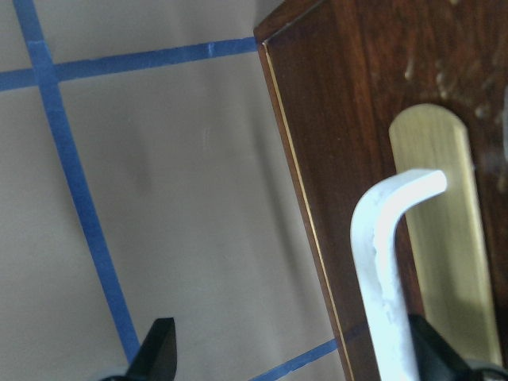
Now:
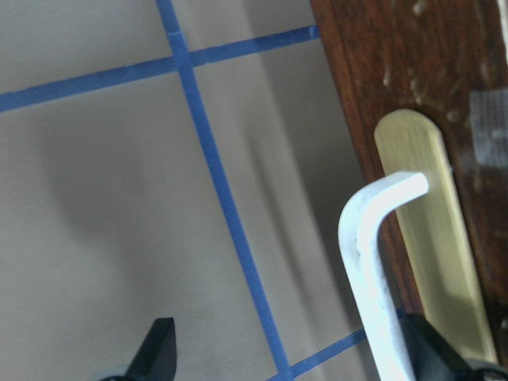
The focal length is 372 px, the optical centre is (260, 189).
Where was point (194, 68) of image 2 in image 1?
[59, 83]
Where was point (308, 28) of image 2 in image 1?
[205, 45]
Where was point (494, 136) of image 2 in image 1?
moved
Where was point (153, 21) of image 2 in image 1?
[8, 25]
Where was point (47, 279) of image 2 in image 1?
out of view
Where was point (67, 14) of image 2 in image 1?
out of view
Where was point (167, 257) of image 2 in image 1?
[18, 299]
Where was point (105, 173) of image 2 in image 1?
out of view
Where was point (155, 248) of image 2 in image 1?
[3, 288]
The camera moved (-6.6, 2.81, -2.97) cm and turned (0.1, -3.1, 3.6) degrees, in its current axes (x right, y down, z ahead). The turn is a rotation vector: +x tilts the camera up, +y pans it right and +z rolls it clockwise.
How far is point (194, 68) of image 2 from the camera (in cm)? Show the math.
Match in image 1: (59, 83)
Lens distortion: small
With the camera's turn undone = (59, 83) rotated by (-0.1, 3.1, -3.6) degrees = (78, 98)
Shift in x = 78 - 194 = -116 px
Pixels from centre = 78 - 260 = -182 px
Depth = (focal length * move right - pixels from centre * move ahead) / shift = (372 * (-6.6) - (-182) * (-2.97)) / (-116) = (-2455.2 - 540.54) / (-116) = -2995.74 / (-116) = 25.8 cm
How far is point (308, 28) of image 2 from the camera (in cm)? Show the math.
Match in image 1: (205, 45)
Lens distortion: small
With the camera's turn undone = (205, 45) rotated by (-0.1, 3.1, -3.6) degrees = (217, 50)
Shift in x = 217 - 308 = -91 px
Pixels from centre = 217 - 260 = -43 px
Depth = (focal length * move right - pixels from centre * move ahead) / shift = (372 * (-6.6) - (-43) * (-2.97)) / (-91) = (-2455.2 - 127.71) / (-91) = -2582.91 / (-91) = 28.4 cm
